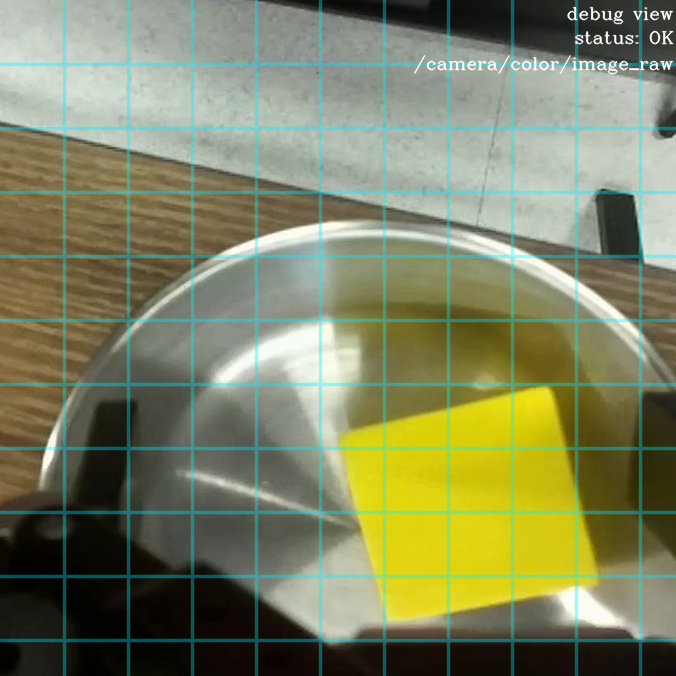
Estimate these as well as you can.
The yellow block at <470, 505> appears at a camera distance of 174mm.
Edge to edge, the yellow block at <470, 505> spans 41mm.
